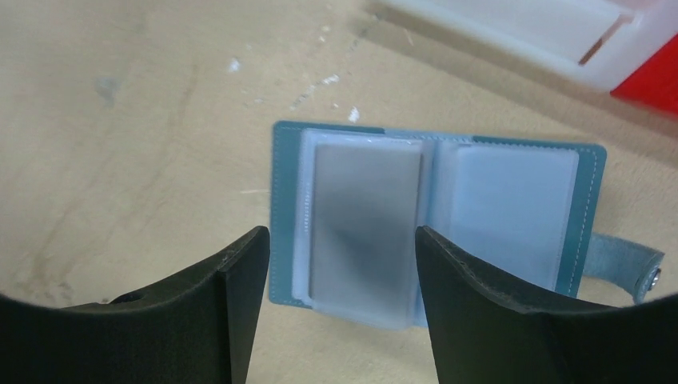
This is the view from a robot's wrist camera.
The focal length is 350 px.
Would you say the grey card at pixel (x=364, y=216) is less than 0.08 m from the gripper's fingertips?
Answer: Yes
